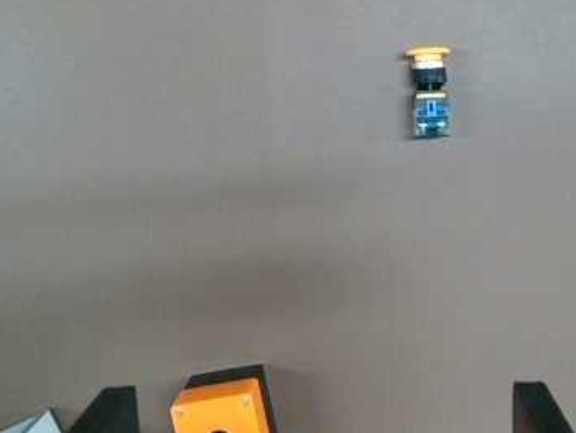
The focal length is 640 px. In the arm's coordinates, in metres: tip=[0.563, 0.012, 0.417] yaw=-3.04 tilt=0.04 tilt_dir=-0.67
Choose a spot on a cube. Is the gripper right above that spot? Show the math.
Cube: pixel (222, 430)
Going straight down, the gripper lands at: (366, 190)
Error right in the picture ≈ -0.126 m
Error up in the picture ≈ -0.200 m
Picture right, in the arm's axes = (cos(yaw), sin(yaw)) = (cos(-3.04), sin(-3.04)) = (-0.995, -0.101)
Picture up, in the arm's axes = (-sin(yaw), cos(yaw)) = (0.101, -0.995)
Move = error right × picture right + error up × picture up = -0.126 × (-0.995, -0.101) + (-0.200) × (0.101, -0.995) = (0.105, 0.212) m
Goal = tip + move = (0.563, 0.012) + (0.105, 0.212) = (0.668, 0.224) m
Distance to move = √(0.105² + 0.212²) = 0.237 m
Lined up (within 0.02 m)? 0.237 ≥ 0.02, so no
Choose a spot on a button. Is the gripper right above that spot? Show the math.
Button: pixel (427, 89)
Going straight down, the gripper lands at: (366, 190)
Error right in the picture ≈ 0.053 m
Error up in the picture ≈ 0.089 m
Picture right, in the arm's axes = (cos(yaw), sin(yaw)) = (cos(-3.04), sin(-3.04)) = (-0.995, -0.101)
Picture up, in the arm's axes = (-sin(yaw), cos(yaw)) = (0.101, -0.995)
Move = error right × picture right + error up × picture up = 0.053 × (-0.995, -0.101) + 0.089 × (0.101, -0.995) = (-0.044, -0.094) m
Goal = tip + move = (0.563, 0.012) + (-0.044, -0.094) = (0.519, -0.082) m
Distance to move = √((-0.044)² + (-0.094)²) = 0.104 m
Lined up (within 0.02 m)? 0.104 ≥ 0.02, so no
